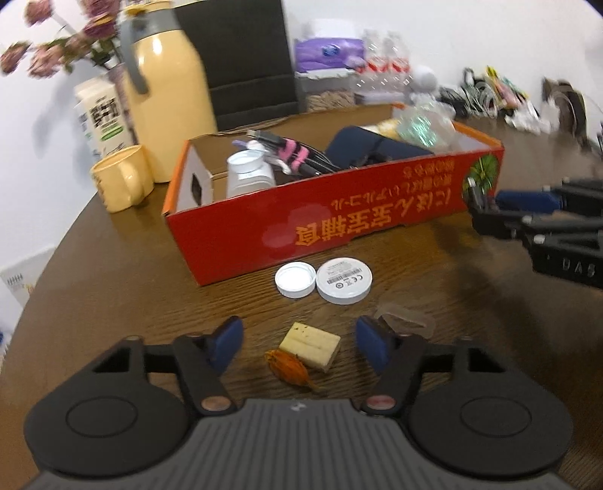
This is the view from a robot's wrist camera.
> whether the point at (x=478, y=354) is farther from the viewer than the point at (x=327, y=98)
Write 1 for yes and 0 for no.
0
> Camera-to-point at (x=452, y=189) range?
Around 23.2cm
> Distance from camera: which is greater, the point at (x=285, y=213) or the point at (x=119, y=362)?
The point at (x=285, y=213)
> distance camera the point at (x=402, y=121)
Around 25.5cm
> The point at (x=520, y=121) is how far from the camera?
Around 51.1cm
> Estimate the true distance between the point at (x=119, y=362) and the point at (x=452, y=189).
Around 27.5cm
